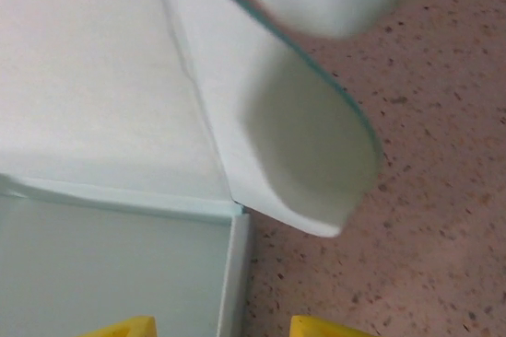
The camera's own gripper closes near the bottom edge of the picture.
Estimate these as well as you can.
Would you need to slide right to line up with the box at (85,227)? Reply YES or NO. NO
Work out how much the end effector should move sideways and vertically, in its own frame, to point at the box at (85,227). 7.1 centimeters to the left, 2.5 centimeters down.
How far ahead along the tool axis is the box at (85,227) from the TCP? Approx. 9.6 centimeters.
